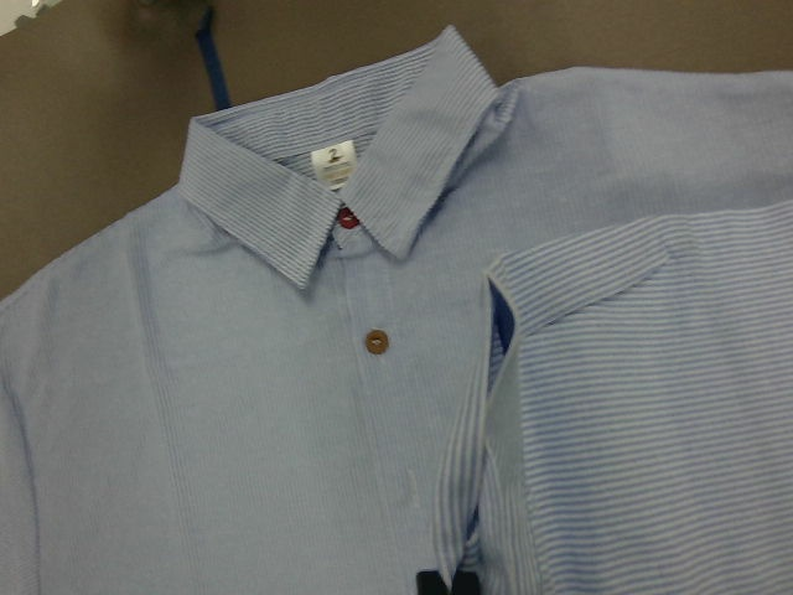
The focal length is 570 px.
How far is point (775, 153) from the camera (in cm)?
26.5
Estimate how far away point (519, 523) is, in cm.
20.0
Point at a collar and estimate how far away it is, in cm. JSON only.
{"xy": [425, 98], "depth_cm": 29.9}
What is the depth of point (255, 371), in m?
0.334
